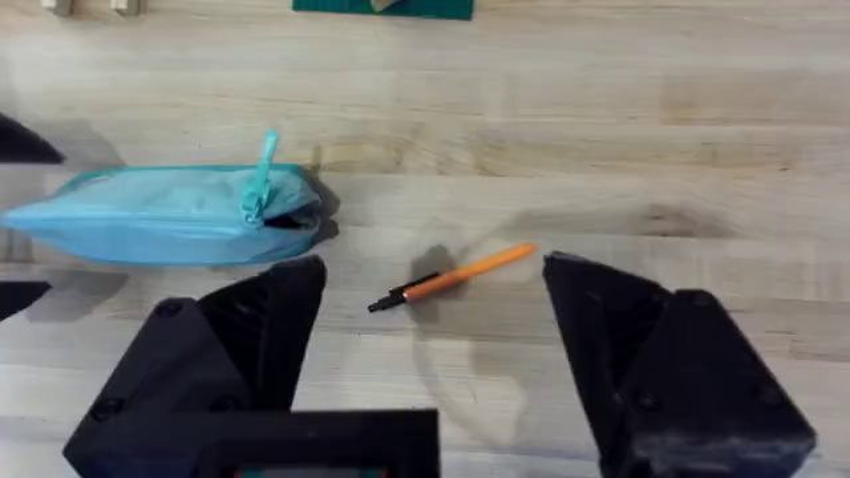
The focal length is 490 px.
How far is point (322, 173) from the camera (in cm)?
42.2
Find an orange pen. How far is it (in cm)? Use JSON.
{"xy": [434, 283], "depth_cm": 39.7}
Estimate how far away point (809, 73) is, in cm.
38.6
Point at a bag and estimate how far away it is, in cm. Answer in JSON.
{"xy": [193, 214], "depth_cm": 33.8}
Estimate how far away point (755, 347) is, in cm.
37.8
